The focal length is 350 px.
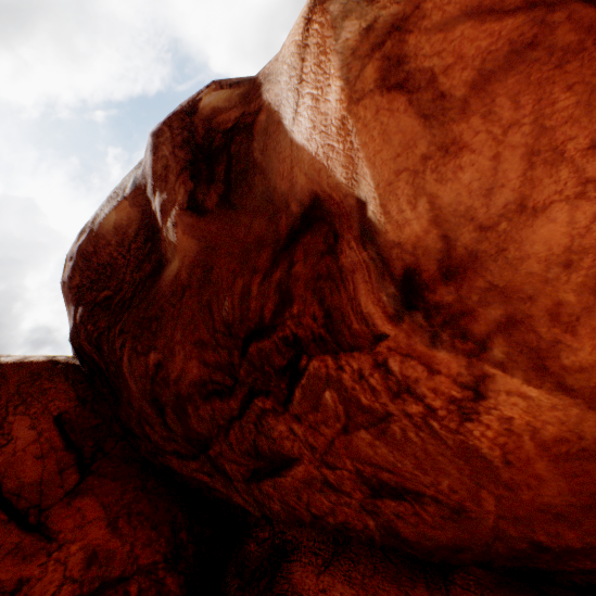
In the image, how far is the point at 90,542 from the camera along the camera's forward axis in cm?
820

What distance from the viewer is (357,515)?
6.66m

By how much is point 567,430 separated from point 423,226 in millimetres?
2959

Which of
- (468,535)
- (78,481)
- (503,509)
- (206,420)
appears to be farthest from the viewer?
(78,481)

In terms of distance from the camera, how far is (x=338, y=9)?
15.3 ft

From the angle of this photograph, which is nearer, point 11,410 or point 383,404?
point 383,404

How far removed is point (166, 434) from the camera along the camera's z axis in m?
9.22

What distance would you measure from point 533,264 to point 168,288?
23.9ft

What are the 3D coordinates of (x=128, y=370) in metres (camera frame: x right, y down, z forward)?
(-4.60, 1.94, 9.45)

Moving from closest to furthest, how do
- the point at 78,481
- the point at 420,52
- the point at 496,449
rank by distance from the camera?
the point at 420,52 < the point at 496,449 < the point at 78,481

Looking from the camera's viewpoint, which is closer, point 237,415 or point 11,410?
point 237,415

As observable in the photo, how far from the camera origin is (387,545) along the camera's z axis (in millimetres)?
6936

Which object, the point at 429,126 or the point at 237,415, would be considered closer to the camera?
the point at 429,126

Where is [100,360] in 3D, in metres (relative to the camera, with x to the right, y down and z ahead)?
(-6.15, 1.92, 10.79)

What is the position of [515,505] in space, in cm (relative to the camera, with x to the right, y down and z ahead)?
(307, 292, 513)

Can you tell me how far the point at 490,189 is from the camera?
3700mm

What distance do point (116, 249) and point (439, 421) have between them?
32.4 ft

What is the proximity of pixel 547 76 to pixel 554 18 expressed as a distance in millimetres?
497

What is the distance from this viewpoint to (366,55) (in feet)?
13.9

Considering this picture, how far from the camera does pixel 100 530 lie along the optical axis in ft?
27.9

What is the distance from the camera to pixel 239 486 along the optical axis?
27.3 ft

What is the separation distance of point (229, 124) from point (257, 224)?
2442mm

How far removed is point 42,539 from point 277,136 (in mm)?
10115
